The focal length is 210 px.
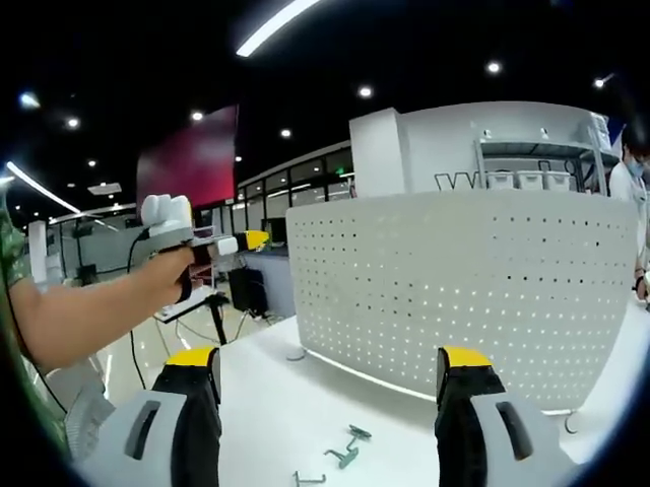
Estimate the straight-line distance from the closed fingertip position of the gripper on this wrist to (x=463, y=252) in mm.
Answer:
221

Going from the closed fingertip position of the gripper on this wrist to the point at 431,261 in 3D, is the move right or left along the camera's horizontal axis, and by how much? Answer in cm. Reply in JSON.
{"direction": "right", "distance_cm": 13.8}

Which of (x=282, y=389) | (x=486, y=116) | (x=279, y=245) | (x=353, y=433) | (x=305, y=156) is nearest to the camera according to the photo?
(x=353, y=433)

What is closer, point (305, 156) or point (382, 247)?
point (382, 247)

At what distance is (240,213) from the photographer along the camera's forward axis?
5.610 meters

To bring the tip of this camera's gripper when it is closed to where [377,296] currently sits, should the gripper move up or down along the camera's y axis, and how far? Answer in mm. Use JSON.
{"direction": "down", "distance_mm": 24}

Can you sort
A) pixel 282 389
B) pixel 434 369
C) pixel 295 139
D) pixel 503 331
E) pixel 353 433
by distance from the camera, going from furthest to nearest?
1. pixel 295 139
2. pixel 282 389
3. pixel 434 369
4. pixel 353 433
5. pixel 503 331

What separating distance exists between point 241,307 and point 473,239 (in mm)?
2896

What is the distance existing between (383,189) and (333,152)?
1733mm

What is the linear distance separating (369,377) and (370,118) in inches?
117.19

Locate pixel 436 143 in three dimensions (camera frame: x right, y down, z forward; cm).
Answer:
(137.0, -137.5, 224.2)

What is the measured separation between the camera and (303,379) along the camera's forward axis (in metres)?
0.413

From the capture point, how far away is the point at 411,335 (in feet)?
1.061

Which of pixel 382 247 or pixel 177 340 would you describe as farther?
pixel 177 340

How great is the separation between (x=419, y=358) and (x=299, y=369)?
0.925 feet

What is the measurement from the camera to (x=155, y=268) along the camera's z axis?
0.210 meters

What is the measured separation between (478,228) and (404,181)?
2.442m

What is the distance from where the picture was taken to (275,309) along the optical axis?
8.434 ft

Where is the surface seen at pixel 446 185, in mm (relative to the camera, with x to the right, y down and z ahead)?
(1449, -815, 2276)

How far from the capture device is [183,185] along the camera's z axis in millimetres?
607

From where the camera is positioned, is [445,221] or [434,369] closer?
[445,221]

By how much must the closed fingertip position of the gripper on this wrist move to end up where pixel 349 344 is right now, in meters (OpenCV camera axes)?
(0.033, 0.142, 0.293)

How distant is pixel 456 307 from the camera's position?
0.879 ft

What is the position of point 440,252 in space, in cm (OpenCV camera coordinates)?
(15.9, 0.2, 27.7)

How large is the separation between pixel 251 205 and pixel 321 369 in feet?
18.277

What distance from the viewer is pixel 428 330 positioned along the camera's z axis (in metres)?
0.303

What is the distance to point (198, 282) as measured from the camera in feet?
0.946
